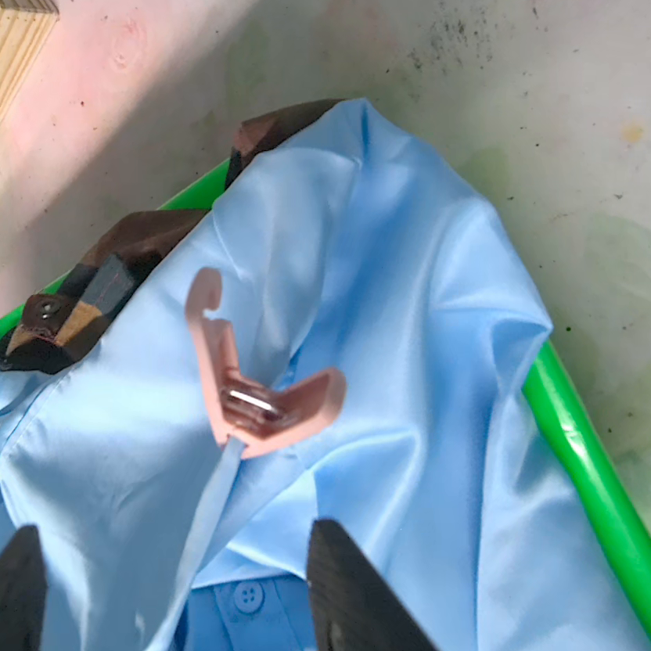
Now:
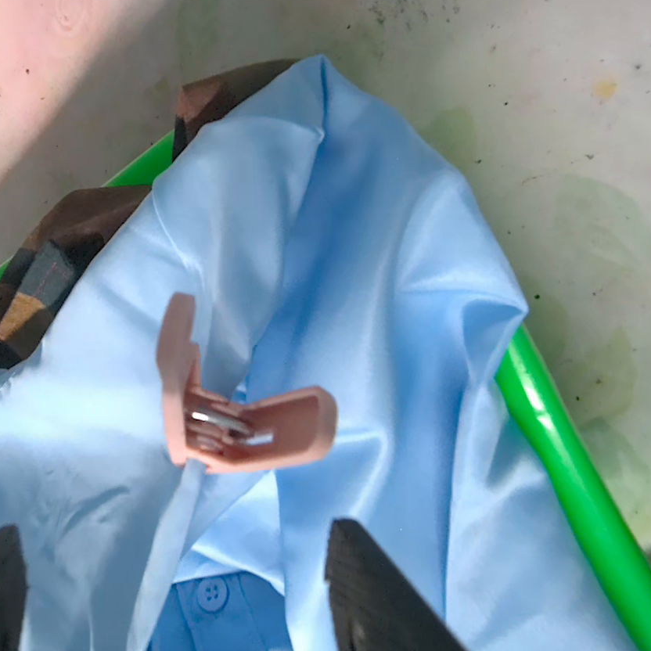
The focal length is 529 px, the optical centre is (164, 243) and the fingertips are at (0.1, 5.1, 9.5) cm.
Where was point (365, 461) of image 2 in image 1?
[400, 459]
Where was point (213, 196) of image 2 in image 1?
[265, 218]
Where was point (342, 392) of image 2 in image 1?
[379, 391]
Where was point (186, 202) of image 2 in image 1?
[241, 223]
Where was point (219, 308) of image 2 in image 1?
[266, 313]
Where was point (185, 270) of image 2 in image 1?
[240, 281]
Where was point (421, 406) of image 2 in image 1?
[454, 414]
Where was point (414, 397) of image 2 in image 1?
[447, 406]
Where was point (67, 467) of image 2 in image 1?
[122, 453]
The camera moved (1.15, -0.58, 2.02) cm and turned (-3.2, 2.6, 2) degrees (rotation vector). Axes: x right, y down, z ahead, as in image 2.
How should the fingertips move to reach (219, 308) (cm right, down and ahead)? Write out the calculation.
Match in image 1: (266, 313)
Lens distortion: small
Without the rotation = (266, 313) rotated by (3.2, -2.6, -2) degrees = (243, 280)
Disparity in y = 280 - 308 = -28 px
Pixels from centre = 280 - 243 = 37 px
Depth = (focal length × move down - pixels from centre × move ahead) / disparity = (529 × (-0.58) - 37 × 2.02) / (-28) = (-306.82 - 74.74) / (-28) = -381.56 / (-28) = 13.6 cm
Right of the camera = (x - centre x) × depth / focal length = (219 - 164) × 13.6 / 529 = 1.4 cm
Down from the camera = (y - centre y) × depth / focal length = (308 - 243) × 13.6 / 529 = 1.7 cm
Offset = (right, down, depth) - fingertips = (1.4, 1.7, 13.6) - (0.1, 5.1, 9.5) = (1.3, -3.4, 4.1) cm
Would closing now pinch that exact spot? no
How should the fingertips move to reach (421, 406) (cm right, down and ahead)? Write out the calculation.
Match in image 1: (454, 414)
Lens distortion: small, but non-square pixels can throw off triangulation
Depth by eye ≈ 15.9 cm
Right of the camera ≈ 7.7 cm
Down from the camera ≈ 4.6 cm
Offset = (right, down, depth) - fingertips = (7.7, 4.6, 15.9) - (0.1, 5.1, 9.5) = (7.6, -0.5, 6.4) cm
Would closing now pinch that exact spot? no
